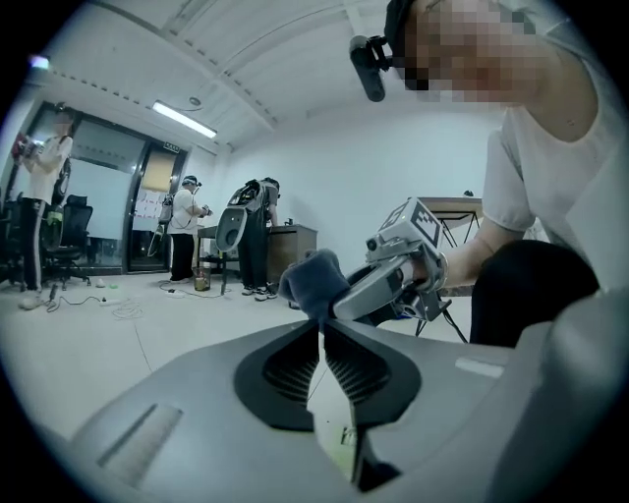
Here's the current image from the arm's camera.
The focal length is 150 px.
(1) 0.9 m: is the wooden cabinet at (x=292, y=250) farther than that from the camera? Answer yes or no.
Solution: Yes
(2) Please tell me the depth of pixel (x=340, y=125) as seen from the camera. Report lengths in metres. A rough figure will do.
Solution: Around 1.9 m
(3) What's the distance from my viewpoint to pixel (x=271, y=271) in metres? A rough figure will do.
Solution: Around 1.6 m
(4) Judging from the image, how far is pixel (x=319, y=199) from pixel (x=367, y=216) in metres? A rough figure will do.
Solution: Around 0.7 m
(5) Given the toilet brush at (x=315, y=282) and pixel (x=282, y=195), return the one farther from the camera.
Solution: Pixel (x=282, y=195)
